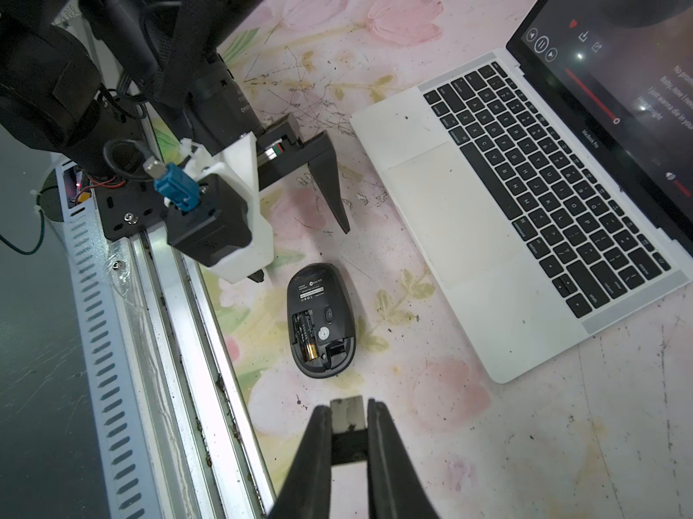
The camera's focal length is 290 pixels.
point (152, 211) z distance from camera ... 328 mm
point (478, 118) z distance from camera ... 330 mm
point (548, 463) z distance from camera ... 236 mm
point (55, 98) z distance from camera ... 253 mm
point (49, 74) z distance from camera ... 247 mm
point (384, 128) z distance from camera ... 336 mm
